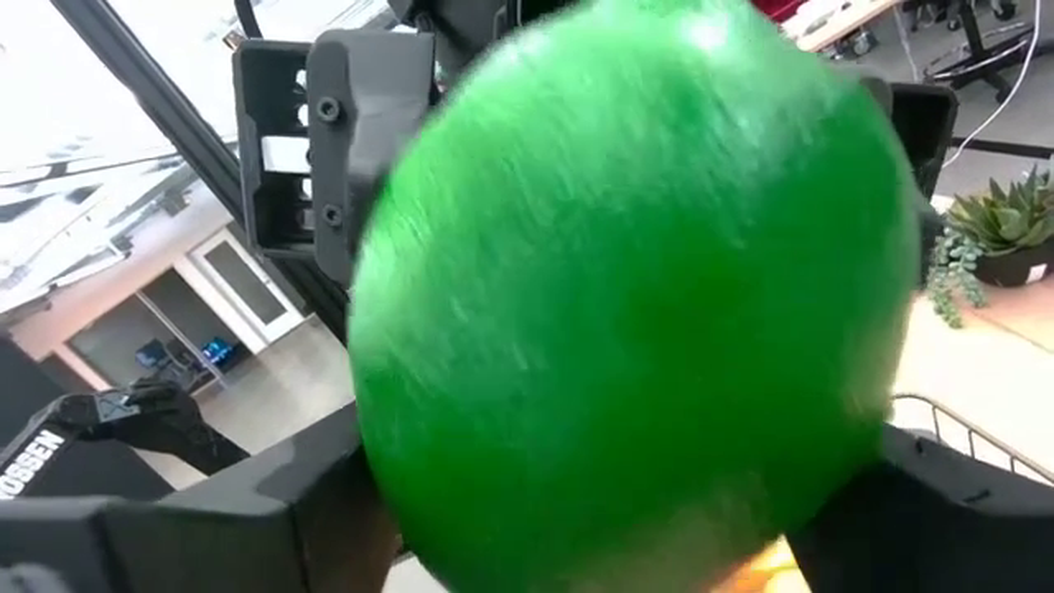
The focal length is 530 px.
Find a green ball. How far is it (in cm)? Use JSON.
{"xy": [631, 290], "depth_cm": 5.4}
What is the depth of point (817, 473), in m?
0.06
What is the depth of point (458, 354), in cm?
6.0
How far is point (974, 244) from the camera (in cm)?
53.8
